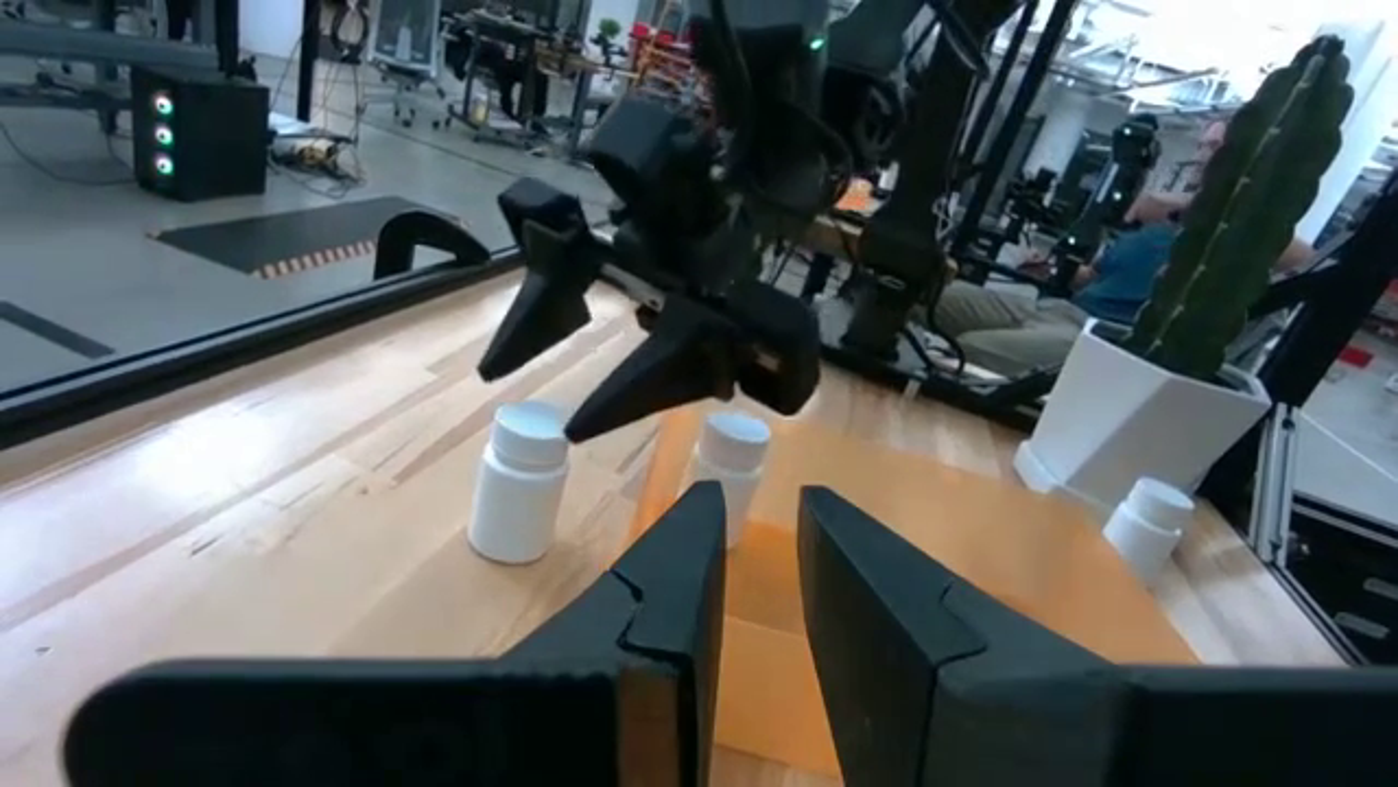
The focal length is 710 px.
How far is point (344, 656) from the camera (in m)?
0.264
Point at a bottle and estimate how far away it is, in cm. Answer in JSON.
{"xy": [520, 473], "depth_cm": 31.3}
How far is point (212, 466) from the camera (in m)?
0.335
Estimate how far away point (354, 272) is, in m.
2.887
